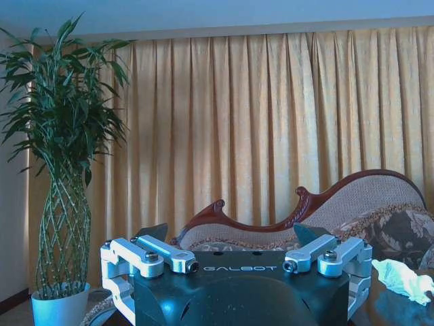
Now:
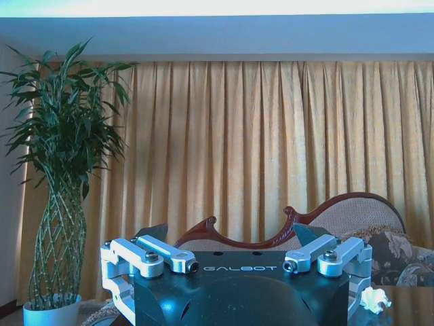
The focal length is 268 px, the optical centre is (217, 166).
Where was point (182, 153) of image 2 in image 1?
[186, 135]
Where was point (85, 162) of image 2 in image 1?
[84, 147]
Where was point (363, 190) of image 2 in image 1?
[379, 167]
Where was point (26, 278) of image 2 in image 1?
[36, 267]
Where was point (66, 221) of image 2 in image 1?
[70, 209]
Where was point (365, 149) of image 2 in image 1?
[380, 124]
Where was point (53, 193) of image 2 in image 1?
[54, 181]
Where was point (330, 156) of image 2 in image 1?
[343, 133]
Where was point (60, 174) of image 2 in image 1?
[60, 160]
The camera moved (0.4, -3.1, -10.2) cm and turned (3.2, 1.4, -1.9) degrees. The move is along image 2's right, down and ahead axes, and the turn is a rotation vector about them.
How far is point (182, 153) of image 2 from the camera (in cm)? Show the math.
Same point in image 1: (186, 135)
Lens distortion: small
Without the rotation = (186, 135) rotated by (-3.2, -1.4, 1.9) degrees = (180, 149)
Parallax in y = 149 - 153 = -4 px, too small to triangulate
Depth ≈ 253.5 cm
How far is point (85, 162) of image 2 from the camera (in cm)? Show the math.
Same point in image 1: (84, 147)
Lens distortion: small
Without the rotation = (84, 147) rotated by (-3.2, -1.4, 1.9) degrees = (77, 157)
Parallax in x = 77 - 85 = -8 px, too small to triangulate
Depth ≈ 183.6 cm
